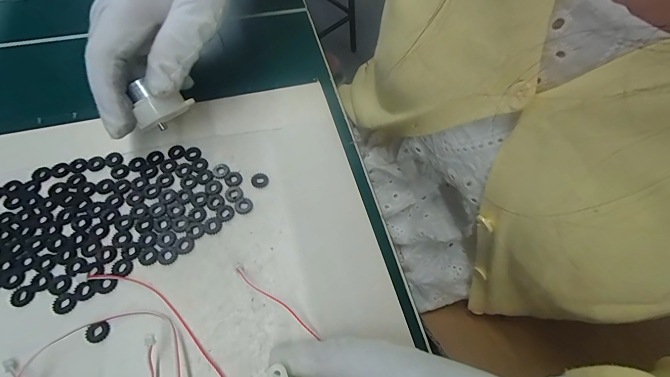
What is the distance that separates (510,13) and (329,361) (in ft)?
0.58

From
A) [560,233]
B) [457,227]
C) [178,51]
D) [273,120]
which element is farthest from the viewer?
[457,227]

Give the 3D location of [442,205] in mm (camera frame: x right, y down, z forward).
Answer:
(99, 16, 314)

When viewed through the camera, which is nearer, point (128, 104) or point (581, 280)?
point (581, 280)

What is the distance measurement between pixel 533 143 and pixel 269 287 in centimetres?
15.5

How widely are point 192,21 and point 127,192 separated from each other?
0.365 feet

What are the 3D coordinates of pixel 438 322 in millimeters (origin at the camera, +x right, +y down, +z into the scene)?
(97, 126, 320)

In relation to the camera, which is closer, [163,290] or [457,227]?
[163,290]

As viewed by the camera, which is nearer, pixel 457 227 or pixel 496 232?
pixel 496 232

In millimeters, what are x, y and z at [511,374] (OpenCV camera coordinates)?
(138, 146, 267)

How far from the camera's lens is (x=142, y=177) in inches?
8.59

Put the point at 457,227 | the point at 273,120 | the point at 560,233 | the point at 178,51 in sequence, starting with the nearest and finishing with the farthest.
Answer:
the point at 560,233, the point at 178,51, the point at 273,120, the point at 457,227

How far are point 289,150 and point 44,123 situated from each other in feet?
0.56

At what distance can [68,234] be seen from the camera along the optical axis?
0.20 metres

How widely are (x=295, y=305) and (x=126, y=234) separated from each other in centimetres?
10.8

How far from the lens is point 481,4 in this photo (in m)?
0.16

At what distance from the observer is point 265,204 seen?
8.32 inches

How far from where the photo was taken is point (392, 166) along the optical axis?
0.32 meters

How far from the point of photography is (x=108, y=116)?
199 mm

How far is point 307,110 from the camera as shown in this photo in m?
0.25

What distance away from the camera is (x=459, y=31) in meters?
0.17

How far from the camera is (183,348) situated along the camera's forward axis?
17.2 centimetres

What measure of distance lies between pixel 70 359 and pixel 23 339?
2.7 centimetres
